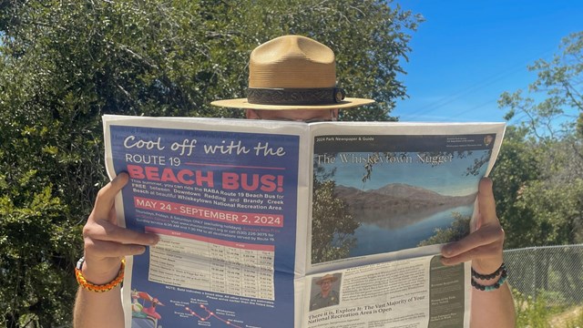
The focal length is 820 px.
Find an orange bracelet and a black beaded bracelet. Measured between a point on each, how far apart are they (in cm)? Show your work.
Orange bracelet: pixel (97, 286), depth ≈ 128.6 cm
Black beaded bracelet: pixel (488, 275), depth ≈ 135.6 cm
Offset across the image ≈ 63.3 cm
Depth offset = 135.6 - 128.6 = 7.0 cm
Distance = √(offset across the image² + depth offset²) = √(63.3² + 7.0²) = 63.7 cm
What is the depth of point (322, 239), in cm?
120.1
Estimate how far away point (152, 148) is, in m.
1.209
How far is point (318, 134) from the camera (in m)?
1.164
